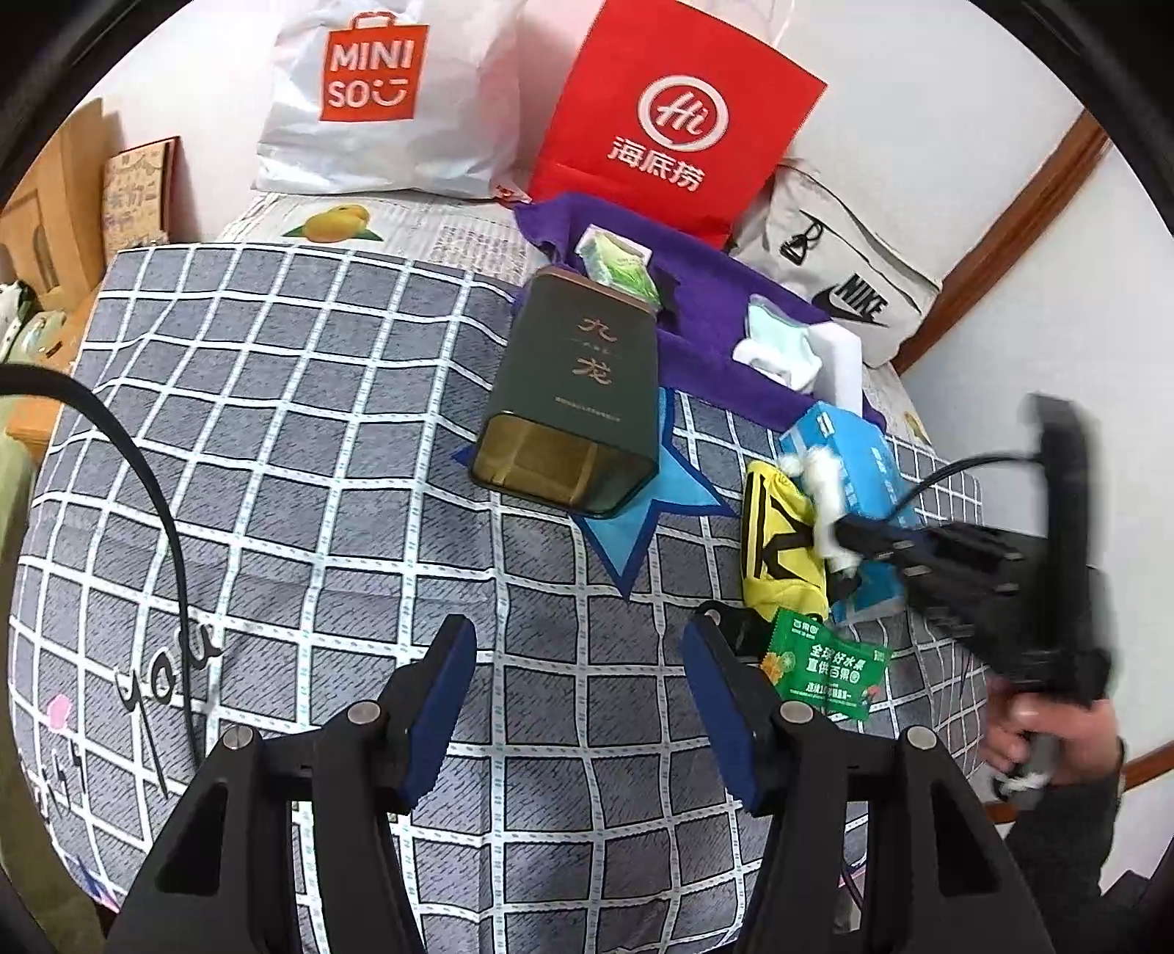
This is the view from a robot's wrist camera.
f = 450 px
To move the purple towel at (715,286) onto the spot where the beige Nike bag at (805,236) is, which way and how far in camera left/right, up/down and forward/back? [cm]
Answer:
11.3 centimeters to the right; 7.5 centimeters up; 2.2 centimeters back
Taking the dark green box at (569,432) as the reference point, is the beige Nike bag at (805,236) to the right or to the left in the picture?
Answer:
Right
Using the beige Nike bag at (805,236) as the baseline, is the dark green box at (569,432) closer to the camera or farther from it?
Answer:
Closer
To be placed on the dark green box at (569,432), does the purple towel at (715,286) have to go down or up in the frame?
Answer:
Down
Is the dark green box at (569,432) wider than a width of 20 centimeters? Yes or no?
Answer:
No
